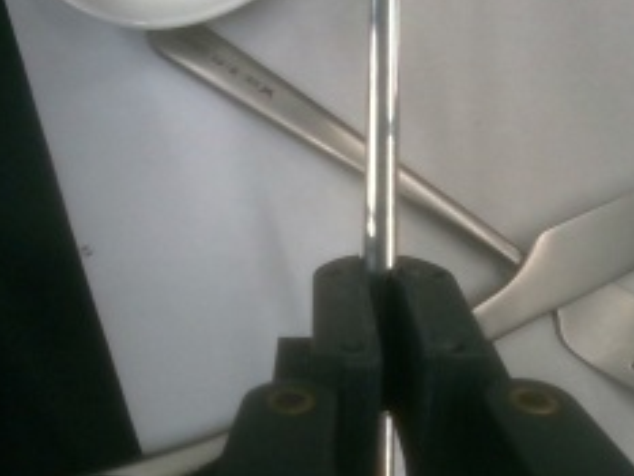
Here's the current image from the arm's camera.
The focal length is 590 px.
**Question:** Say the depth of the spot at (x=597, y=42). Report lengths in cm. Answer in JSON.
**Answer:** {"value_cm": 17}

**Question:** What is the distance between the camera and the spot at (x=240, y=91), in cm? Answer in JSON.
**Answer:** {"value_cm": 16}

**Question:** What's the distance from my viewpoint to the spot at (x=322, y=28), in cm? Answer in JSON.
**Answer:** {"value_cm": 16}

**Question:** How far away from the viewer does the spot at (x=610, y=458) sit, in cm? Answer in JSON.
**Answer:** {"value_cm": 6}

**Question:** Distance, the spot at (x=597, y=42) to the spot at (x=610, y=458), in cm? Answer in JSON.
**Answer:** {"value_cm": 14}

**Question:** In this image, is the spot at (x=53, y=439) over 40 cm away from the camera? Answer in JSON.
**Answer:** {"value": false}

